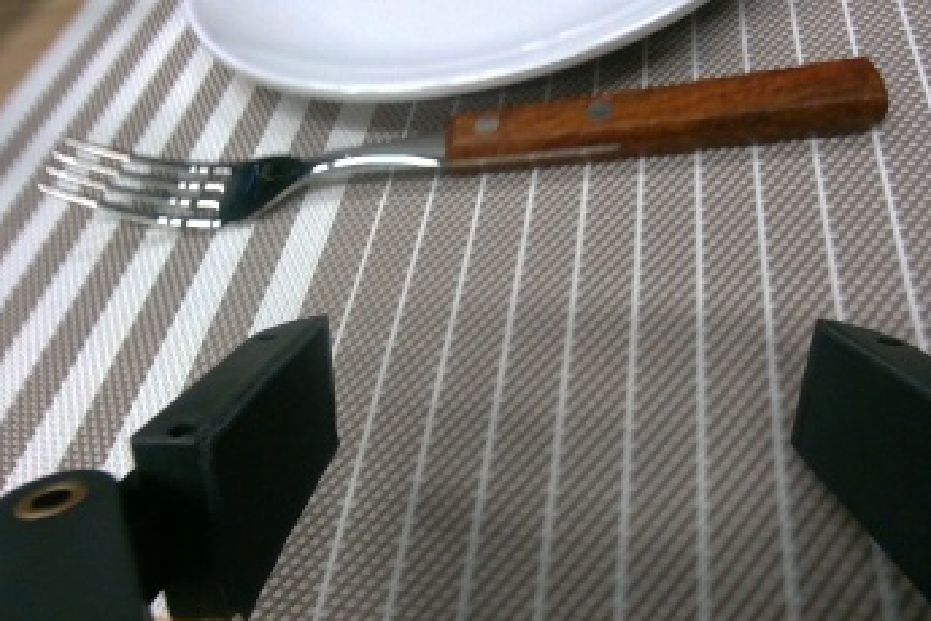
Pushing the striped placemat at (568, 500) to the white plate at (349, 49) moves it, in depth from the camera, farther
camera-frame move from the striped placemat at (568, 500) to the brown wooden handle at (816, 101): 57 mm right, 79 mm up and 24 mm forward
The brown wooden handle, as compared with the white plate at (349, 49), is found further to the right in the image.
